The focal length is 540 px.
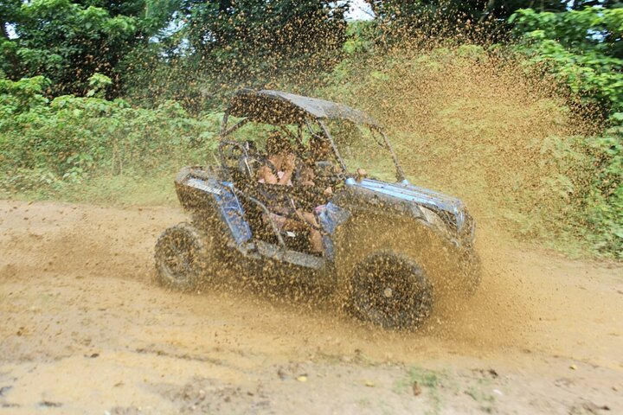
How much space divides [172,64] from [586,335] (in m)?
13.2

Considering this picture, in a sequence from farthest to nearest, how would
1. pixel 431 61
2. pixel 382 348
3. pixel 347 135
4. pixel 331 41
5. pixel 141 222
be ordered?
pixel 331 41 > pixel 431 61 > pixel 141 222 > pixel 347 135 > pixel 382 348

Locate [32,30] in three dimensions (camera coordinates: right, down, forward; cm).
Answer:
(-765, -485, 1490)

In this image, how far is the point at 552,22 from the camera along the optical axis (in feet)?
31.6

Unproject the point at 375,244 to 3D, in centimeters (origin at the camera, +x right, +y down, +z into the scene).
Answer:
(54, 31, 456)

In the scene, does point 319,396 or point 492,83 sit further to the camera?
point 492,83

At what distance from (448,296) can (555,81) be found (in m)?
5.97

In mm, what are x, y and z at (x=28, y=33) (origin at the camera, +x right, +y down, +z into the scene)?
(-7757, -4773, 14883)

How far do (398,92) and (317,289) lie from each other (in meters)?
6.80

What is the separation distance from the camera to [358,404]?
3.26 m

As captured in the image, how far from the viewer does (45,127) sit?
11617 mm

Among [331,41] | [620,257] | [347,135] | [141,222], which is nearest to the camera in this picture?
[347,135]

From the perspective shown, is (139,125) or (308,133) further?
(139,125)

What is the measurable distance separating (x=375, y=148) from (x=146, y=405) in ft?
11.9

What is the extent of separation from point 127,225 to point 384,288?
5.21 m

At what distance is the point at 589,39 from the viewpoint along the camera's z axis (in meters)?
9.36

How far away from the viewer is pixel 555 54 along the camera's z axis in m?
9.07

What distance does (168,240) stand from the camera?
5.64 m

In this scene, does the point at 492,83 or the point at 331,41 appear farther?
the point at 331,41

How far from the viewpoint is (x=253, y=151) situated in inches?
218

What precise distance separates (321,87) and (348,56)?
947mm

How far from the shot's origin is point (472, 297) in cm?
494

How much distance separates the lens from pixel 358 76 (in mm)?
11875
